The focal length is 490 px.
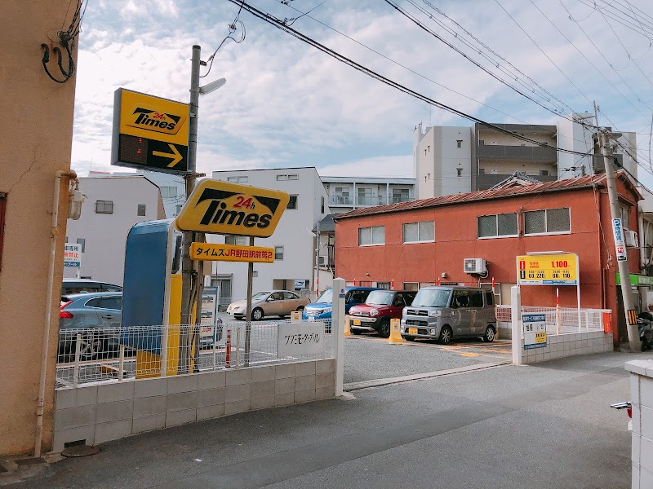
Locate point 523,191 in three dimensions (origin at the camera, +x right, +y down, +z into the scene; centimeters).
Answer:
(811, -220, 2034)

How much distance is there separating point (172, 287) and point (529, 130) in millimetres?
45876

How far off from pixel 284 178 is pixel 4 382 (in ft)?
115

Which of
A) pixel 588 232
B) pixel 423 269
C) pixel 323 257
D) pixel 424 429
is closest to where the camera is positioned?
pixel 424 429

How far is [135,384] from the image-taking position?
19.3 feet

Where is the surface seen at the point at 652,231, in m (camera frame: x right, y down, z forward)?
(16.59, -0.64, 25.17)

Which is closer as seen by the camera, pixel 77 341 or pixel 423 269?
pixel 77 341

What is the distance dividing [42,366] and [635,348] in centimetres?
1744

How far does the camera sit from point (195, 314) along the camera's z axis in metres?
7.61

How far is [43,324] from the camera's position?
17.5 ft

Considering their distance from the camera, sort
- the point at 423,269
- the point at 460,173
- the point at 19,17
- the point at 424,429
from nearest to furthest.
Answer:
1. the point at 19,17
2. the point at 424,429
3. the point at 423,269
4. the point at 460,173

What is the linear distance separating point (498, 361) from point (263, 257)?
818cm

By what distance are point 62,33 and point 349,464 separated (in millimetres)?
5717

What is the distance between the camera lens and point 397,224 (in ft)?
82.4

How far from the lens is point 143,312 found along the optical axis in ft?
25.2

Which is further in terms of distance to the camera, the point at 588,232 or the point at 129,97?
the point at 588,232

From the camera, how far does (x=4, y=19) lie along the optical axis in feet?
17.3

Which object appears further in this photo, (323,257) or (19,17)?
(323,257)

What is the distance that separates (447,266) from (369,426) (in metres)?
17.0

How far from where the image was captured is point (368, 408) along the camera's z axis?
24.8 ft

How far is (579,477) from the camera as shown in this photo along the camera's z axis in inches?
197

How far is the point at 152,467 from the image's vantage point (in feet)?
16.3

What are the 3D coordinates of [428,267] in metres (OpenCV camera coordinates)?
(4.85, 1.11, 23.62)
